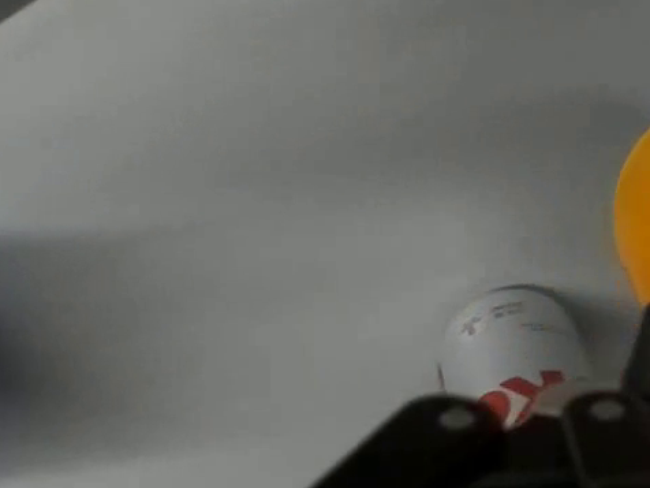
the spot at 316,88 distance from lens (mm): 341
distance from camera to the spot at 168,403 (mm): 395
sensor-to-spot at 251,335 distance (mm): 382
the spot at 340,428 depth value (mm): 400
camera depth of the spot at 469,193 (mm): 357
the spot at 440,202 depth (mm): 359
